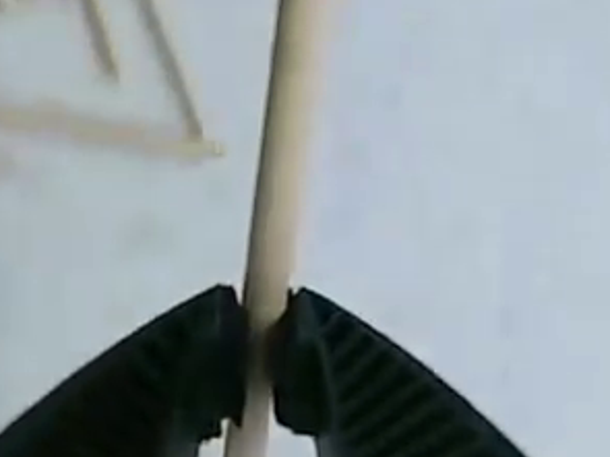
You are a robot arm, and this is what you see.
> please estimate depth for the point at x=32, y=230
0.278 m
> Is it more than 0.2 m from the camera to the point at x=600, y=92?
yep
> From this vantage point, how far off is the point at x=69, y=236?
0.280 m
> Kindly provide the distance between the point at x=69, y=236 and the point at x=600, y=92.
0.177 m
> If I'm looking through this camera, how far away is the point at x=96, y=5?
0.277 m
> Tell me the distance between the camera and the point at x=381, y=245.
0.297 m
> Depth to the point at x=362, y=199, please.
0.296 m
